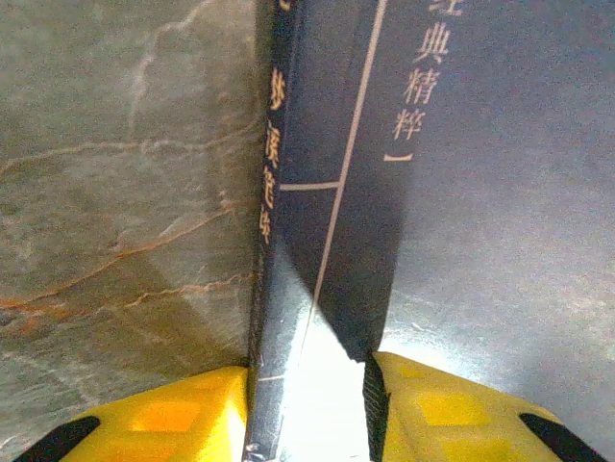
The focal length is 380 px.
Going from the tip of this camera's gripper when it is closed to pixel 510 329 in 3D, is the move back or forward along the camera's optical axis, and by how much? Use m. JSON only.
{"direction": "forward", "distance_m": 0.024}

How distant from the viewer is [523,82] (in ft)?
0.207

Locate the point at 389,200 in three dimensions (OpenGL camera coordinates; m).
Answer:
(0.016, 0.006, -0.068)

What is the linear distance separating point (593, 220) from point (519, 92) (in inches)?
2.16

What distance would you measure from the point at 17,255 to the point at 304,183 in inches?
1.66

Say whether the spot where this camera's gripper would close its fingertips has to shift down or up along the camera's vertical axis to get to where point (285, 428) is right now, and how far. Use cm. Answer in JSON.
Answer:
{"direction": "down", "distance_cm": 1.9}

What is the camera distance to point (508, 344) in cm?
12.3

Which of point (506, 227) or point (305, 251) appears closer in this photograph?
point (305, 251)

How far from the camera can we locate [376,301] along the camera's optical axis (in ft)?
0.275

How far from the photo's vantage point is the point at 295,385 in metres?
0.090

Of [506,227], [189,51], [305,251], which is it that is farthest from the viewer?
[506,227]

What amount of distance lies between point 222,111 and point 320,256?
0.030 meters

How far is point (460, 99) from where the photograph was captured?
0.199 ft

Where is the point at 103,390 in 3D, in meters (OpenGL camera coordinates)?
(-0.042, -0.033, -0.078)

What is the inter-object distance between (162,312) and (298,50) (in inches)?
2.03

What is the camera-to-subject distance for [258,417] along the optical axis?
0.092 m

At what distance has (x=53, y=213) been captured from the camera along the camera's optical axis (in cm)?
5.1

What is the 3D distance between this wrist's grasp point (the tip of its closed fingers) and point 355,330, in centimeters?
1.8

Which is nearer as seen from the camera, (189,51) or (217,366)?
(189,51)

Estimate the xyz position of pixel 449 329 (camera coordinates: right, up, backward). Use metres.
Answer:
(0.041, -0.027, -0.104)

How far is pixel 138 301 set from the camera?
67mm

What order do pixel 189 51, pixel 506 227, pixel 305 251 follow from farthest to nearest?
pixel 506 227 → pixel 305 251 → pixel 189 51

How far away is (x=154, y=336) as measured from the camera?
74 millimetres

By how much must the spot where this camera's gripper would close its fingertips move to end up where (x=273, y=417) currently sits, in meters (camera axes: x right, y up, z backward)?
(-0.009, -0.012, -0.002)

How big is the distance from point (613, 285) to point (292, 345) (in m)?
0.113
